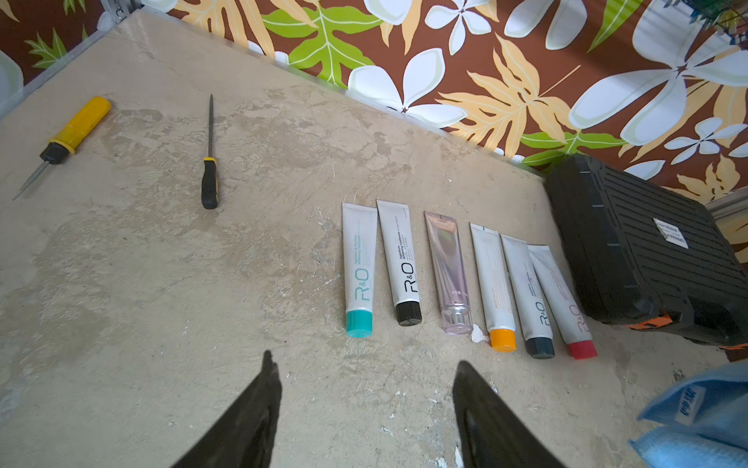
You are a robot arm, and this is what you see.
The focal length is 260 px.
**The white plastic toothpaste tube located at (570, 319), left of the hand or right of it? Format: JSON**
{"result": "right"}

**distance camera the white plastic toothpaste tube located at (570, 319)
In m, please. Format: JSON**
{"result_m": 0.363}

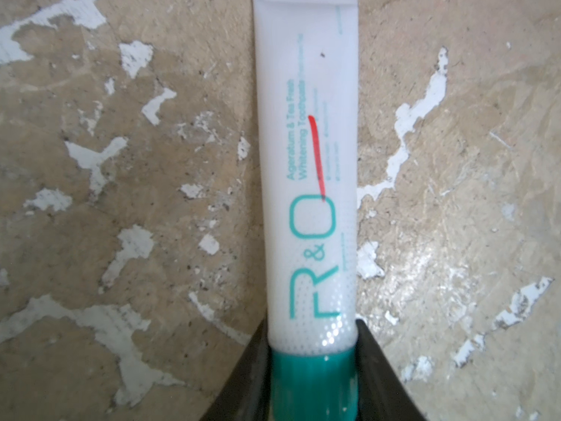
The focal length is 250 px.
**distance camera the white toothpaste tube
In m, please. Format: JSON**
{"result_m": 0.089}

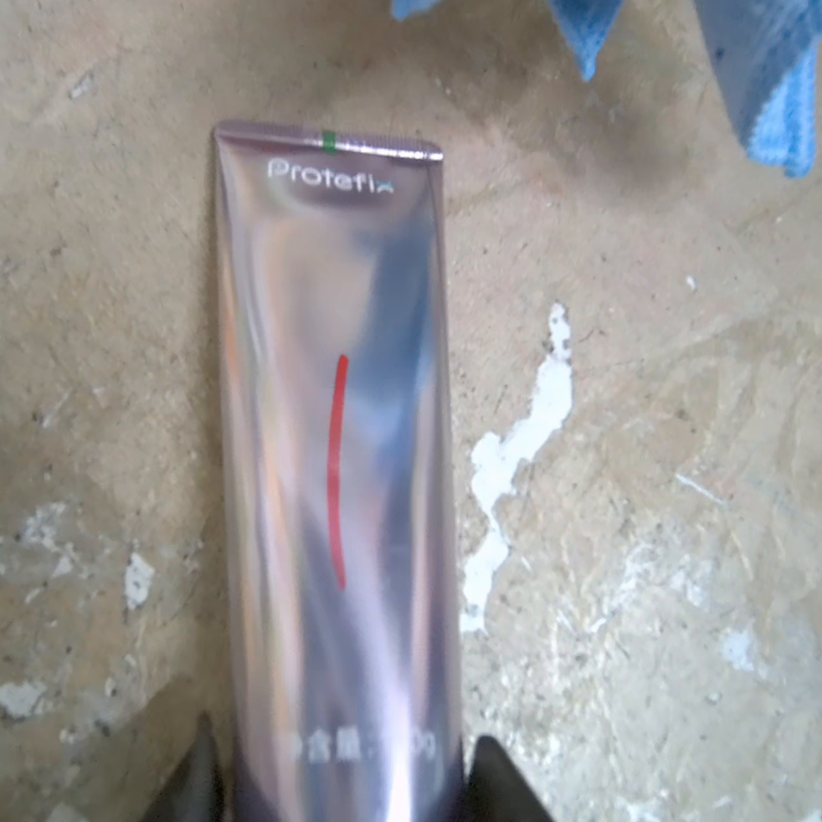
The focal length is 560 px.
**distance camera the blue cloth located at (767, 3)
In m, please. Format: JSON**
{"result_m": 0.101}

